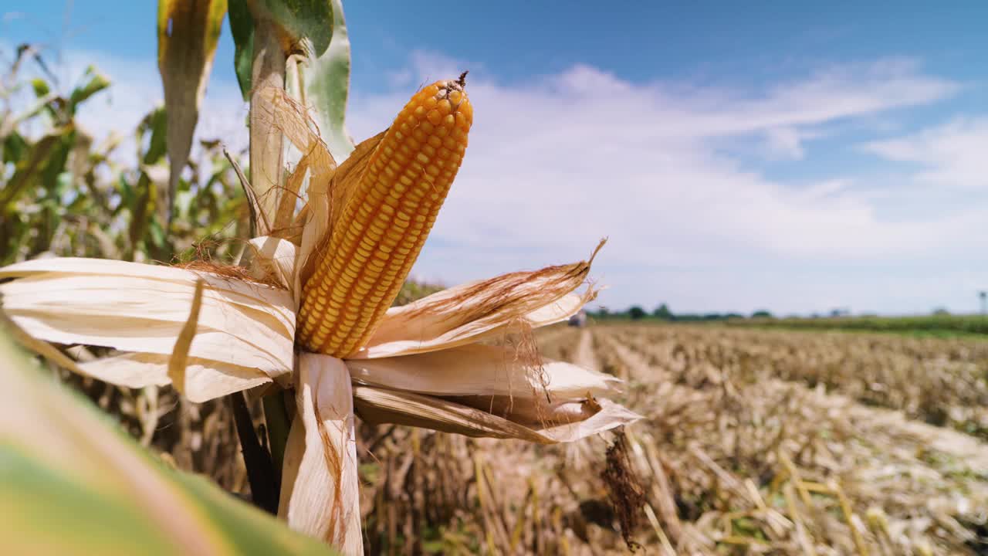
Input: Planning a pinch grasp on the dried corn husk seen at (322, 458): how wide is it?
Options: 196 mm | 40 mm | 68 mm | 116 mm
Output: 40 mm
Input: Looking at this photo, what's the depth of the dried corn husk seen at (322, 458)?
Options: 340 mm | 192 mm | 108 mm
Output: 340 mm
